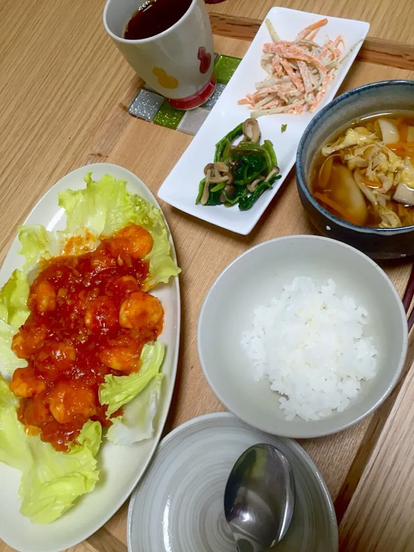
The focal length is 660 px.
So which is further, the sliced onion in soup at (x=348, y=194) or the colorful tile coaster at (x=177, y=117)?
the colorful tile coaster
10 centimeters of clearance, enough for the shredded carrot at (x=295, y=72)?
yes
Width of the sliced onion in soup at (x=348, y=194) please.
around 1.9 centimeters
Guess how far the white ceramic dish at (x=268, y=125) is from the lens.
around 51.5 centimeters
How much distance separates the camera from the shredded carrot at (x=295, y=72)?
around 52.5 centimeters
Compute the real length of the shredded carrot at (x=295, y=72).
around 9.3 centimeters
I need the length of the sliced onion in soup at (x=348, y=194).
around 4.8 centimeters
